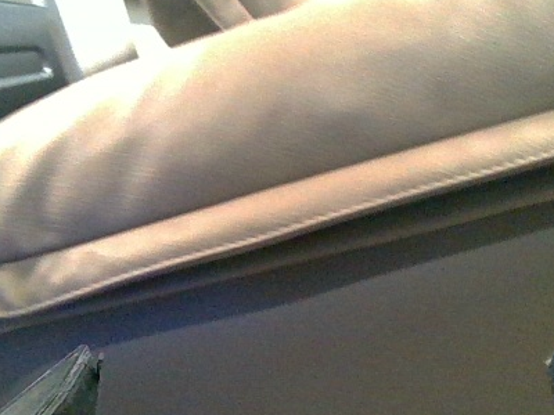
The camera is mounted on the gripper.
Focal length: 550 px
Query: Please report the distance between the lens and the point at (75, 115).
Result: around 282 mm
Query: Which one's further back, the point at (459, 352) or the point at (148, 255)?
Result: the point at (459, 352)
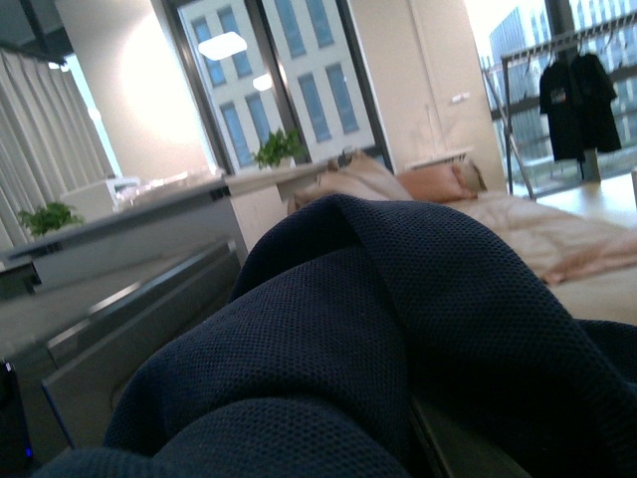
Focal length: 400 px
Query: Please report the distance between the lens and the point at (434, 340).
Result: around 70 mm
